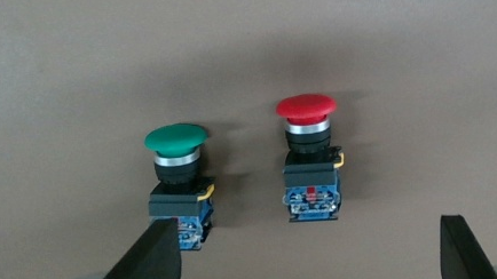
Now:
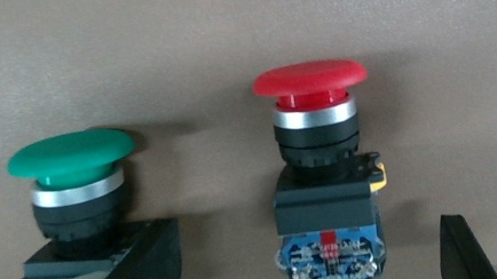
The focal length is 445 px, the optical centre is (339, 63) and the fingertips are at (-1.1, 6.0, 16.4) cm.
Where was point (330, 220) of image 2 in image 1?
[312, 181]
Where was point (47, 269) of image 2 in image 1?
[160, 198]
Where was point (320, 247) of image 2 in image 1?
[306, 194]
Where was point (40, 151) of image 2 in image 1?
[159, 135]
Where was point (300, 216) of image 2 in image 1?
[297, 178]
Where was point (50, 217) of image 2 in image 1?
[164, 171]
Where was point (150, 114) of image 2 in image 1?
[215, 118]
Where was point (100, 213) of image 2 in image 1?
[188, 171]
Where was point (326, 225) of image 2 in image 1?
[310, 183]
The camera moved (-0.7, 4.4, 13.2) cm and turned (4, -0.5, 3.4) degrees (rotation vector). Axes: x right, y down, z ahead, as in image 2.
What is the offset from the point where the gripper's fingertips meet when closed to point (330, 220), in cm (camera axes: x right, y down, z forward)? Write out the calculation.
Match in image 1: (312, 181)
Lens distortion: small
Without the rotation = (312, 181) rotated by (-4, 0.5, -3.4) degrees = (323, 216)
Disparity in x = 323 − 330 = -7 px, too small to triangulate
Depth ≈ 15.1 cm
Right of the camera = (x − centre x) × depth ÷ focal length = (330 − 339) × 15.1 ÷ 445 = -0.3 cm
Down from the camera = (y − centre y) × depth ÷ focal length = (220 − 63) × 15.1 ÷ 445 = 5.3 cm
From the fingertips = (right, down, depth) − fingertips = (-0.3, 5.3, 15.1) − (-1.1, 6.0, 16.4) = (0.8, -0.7, -1.3) cm
If I closed now, would that point be between the fingertips? yes
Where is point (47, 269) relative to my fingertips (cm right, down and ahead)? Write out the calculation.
Match in image 1: (160, 198)
Lens distortion: small
Without the rotation = (160, 198) rotated by (-4, 0.5, -3.4) degrees = (170, 243)
Disparity in x = 170 − 47 = 123 px
Pixels from centre = 170 − 339 = -169 px
Depth = (focal length × move right − pixels from centre × move ahead) ÷ disparity = (445 × (-0.7) − (-169) × 13.2) ÷ 123 = (-311.5 − (-2230.8)) ÷ 123 = 1919.3 ÷ 123 = 15.6 cm
Right of the camera ≈ -10.4 cm
Down from the camera ≈ 7.3 cm
From the fingertips = (right, down, depth) − fingertips = (-10.4, 7.3, 15.6) − (-1.1, 6.0, 16.4) = (-9.3, 1.3, -0.8) cm
If I closed now, would that point be between the fingertips? no
